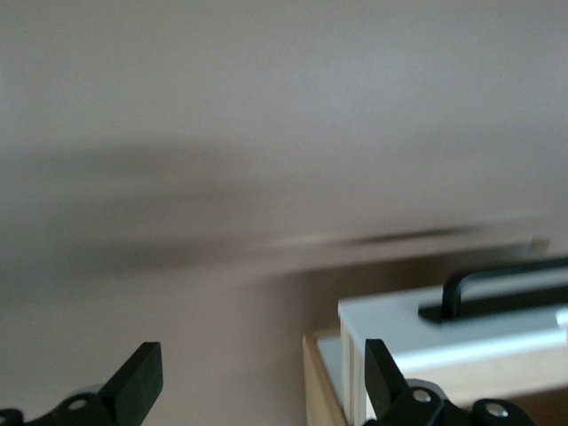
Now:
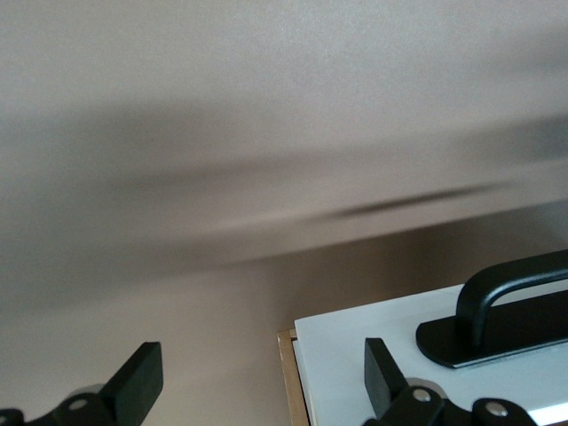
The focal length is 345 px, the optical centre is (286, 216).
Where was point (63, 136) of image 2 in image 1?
[170, 169]
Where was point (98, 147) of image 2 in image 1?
[192, 179]
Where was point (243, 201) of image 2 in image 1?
[287, 226]
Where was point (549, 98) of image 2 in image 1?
[508, 169]
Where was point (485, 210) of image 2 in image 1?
[463, 247]
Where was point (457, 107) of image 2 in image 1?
[444, 171]
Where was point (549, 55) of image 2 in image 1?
[506, 141]
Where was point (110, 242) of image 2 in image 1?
[186, 249]
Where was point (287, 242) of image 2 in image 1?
[316, 260]
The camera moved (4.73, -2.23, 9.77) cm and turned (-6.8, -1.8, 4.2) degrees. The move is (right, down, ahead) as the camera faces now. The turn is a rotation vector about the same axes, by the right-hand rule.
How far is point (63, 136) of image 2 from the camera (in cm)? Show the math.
Same point in image 1: (170, 169)
Lens distortion: small
Without the rotation = (170, 169) rotated by (6.8, 1.8, -4.2) degrees = (175, 136)
Shift in x = 175 - 63 = 112 px
Pixels from centre = 175 - 286 = -111 px
Depth = (focal length * move right - pixels from centre * move ahead) / shift = (345 * 4.73 - (-111) * 9.77) / 112 = (1631.85 - (-1084.47)) / 112 = 2716.32 / 112 = 24.3 cm
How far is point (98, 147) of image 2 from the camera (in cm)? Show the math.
Same point in image 1: (192, 179)
Lens distortion: small
Without the rotation = (192, 179) rotated by (6.8, 1.8, -4.2) degrees = (198, 144)
Shift in x = 198 - 98 = 100 px
Pixels from centre = 198 - 286 = -88 px
Depth = (focal length * move right - pixels from centre * move ahead) / shift = (345 * 4.73 - (-88) * 9.77) / 100 = (1631.85 - (-859.76)) / 100 = 2491.61 / 100 = 24.9 cm
